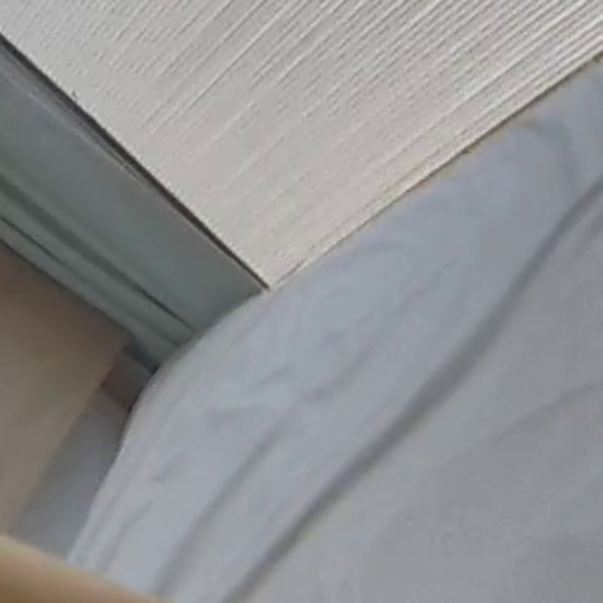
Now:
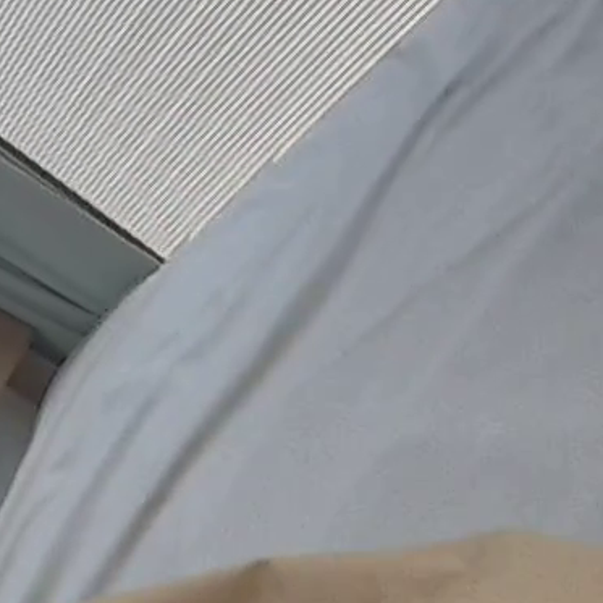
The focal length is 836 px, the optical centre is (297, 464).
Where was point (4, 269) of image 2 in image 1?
[108, 272]
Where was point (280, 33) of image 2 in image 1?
[409, 82]
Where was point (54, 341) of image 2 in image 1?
[149, 349]
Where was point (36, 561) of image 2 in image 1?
[143, 575]
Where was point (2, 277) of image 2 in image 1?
[105, 280]
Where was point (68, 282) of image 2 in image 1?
[169, 292]
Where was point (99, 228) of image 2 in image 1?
[207, 246]
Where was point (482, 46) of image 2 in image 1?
out of view
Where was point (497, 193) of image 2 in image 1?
out of view
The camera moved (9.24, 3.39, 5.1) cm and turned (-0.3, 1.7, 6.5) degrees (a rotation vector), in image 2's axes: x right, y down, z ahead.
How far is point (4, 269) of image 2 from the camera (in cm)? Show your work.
Match in image 1: (108, 272)
Lens distortion: too large to triangulate
Depth by eye ≈ 136.9 cm
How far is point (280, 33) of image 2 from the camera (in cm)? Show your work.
Match in image 1: (409, 82)
Lens distortion: too large to triangulate
Depth by eye ≈ 116.3 cm
